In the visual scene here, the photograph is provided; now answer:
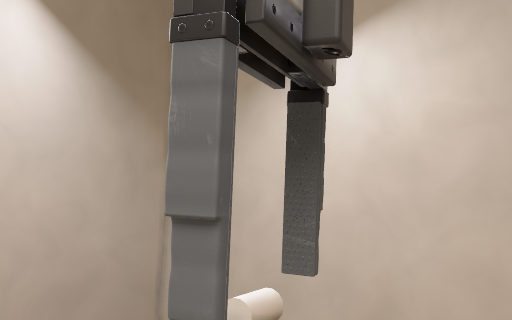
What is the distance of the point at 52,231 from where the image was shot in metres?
2.44

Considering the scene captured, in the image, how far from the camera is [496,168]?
2.16 m

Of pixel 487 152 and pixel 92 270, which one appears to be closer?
pixel 487 152

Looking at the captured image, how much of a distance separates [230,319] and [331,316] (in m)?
1.66

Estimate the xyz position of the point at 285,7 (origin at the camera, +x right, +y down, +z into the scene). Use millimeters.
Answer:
(14, -74, 228)

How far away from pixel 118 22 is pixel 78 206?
3.657 ft

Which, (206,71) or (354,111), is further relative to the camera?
(354,111)

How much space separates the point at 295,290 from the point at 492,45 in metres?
1.60

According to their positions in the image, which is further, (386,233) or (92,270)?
(92,270)

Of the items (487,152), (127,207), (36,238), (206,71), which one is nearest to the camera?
(206,71)

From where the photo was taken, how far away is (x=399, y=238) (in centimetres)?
235.6

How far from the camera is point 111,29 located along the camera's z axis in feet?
9.08

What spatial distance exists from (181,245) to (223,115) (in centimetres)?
5.7

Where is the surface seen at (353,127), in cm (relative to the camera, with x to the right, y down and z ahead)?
(52.4, -17.5, 252.7)

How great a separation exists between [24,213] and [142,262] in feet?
2.93

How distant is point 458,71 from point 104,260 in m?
2.17

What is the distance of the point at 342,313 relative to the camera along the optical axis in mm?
2476

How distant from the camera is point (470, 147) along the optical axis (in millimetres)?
2221

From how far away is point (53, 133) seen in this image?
8.008ft

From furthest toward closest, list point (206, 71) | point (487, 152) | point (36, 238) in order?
point (36, 238) > point (487, 152) > point (206, 71)

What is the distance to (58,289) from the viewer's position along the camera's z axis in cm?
247.0

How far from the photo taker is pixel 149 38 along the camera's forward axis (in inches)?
119.61

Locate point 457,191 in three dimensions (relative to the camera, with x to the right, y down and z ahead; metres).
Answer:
(0.958, 0.150, 2.235)
